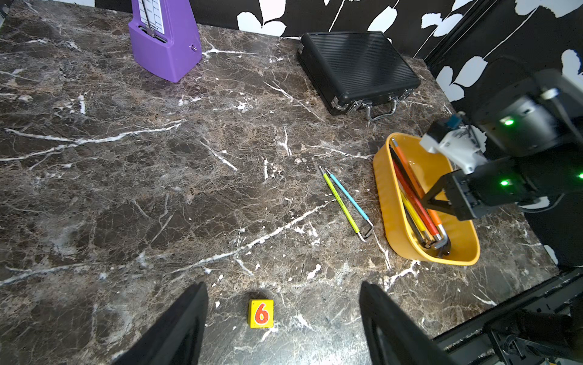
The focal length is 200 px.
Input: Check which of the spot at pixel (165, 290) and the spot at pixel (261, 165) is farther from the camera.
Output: the spot at pixel (261, 165)
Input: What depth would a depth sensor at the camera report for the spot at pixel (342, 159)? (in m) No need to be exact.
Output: 0.44 metres
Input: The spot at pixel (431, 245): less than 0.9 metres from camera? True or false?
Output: true
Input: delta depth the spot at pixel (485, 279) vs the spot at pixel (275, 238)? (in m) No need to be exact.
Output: 0.09 metres
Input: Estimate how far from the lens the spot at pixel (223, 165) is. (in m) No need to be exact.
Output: 0.36 metres
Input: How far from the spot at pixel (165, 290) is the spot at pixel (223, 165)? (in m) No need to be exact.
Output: 0.19 metres
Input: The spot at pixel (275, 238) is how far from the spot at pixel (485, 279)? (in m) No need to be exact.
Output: 0.45 metres
